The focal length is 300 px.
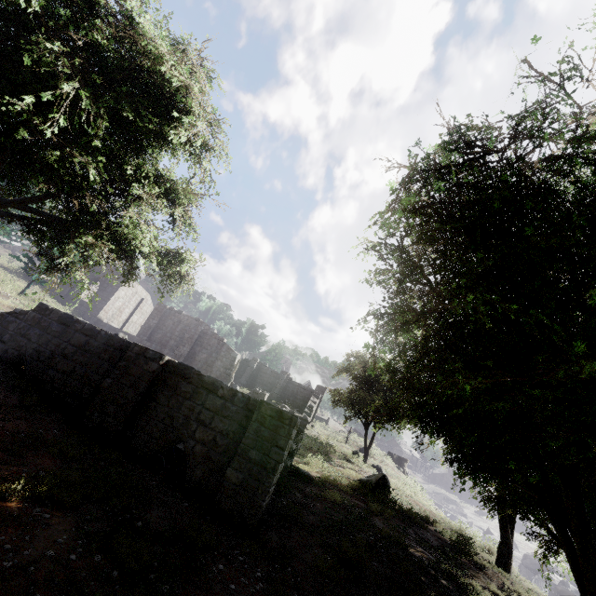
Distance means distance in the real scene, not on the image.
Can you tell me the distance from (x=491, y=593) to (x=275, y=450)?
8.82 meters

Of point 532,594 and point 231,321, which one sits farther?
point 231,321

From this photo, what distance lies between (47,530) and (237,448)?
187 inches

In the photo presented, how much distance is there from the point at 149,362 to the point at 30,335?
5081 mm

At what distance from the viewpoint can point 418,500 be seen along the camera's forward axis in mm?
18844

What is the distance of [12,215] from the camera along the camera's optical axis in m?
8.31

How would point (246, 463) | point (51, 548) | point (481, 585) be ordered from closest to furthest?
point (51, 548) → point (246, 463) → point (481, 585)

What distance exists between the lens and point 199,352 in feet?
102

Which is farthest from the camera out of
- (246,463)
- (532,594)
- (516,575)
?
(516,575)

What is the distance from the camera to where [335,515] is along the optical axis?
10.5 metres

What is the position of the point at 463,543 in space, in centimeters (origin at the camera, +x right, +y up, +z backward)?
(705, -1046, -1270)

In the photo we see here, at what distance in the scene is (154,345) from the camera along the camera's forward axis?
3159 cm

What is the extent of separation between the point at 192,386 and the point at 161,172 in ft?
21.8

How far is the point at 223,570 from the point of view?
610cm

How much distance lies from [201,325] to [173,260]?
76.3ft

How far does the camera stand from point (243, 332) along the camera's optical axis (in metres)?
72.6

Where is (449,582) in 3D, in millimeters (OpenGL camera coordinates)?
(4261, -8010, -8391)

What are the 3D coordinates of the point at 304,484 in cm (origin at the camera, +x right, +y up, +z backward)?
(26, -792, -1263)

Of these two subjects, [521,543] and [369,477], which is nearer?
[369,477]

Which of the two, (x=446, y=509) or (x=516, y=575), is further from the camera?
(x=446, y=509)

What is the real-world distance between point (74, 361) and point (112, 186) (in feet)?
21.2

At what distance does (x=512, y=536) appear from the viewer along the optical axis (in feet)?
42.6

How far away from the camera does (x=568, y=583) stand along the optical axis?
33.4 meters
